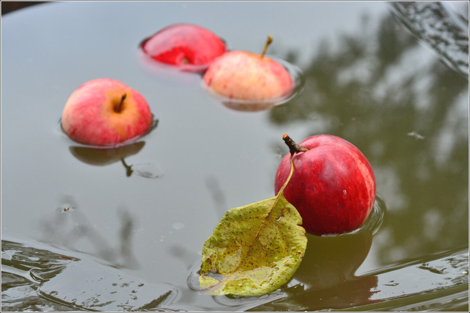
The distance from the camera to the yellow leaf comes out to 40.7 cm.
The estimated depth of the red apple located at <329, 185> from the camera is 41.7 cm.
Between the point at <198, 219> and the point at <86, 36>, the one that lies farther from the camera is the point at <86, 36>.
